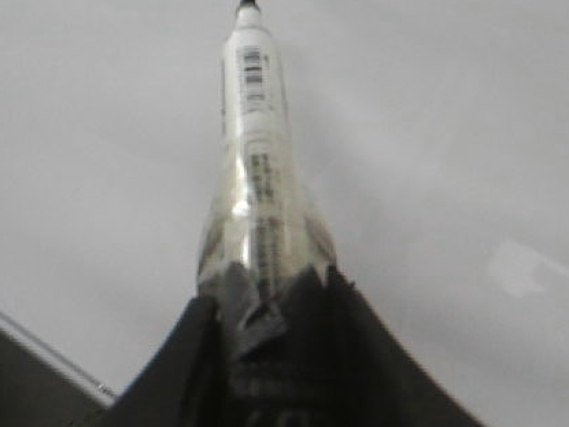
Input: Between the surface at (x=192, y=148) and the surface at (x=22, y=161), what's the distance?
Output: 11.9 cm
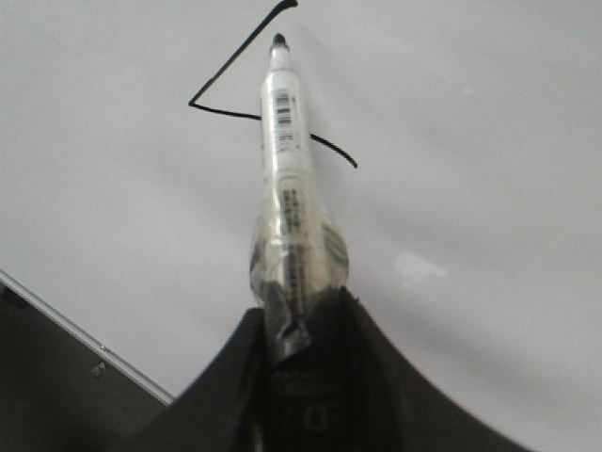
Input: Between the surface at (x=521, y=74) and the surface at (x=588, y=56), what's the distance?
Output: 1.8 cm
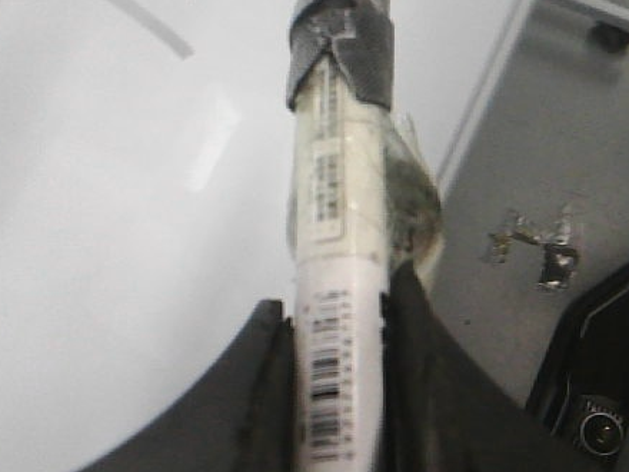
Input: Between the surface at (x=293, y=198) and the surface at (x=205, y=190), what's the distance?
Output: 20.6 cm
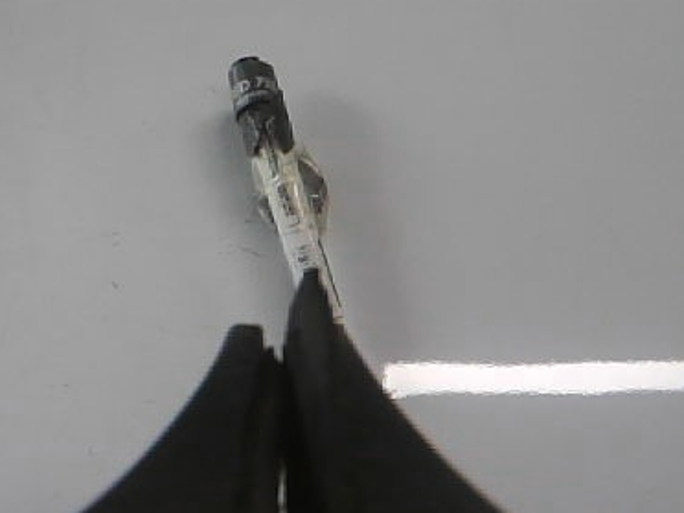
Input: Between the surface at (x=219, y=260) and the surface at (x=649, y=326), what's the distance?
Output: 17.4 cm
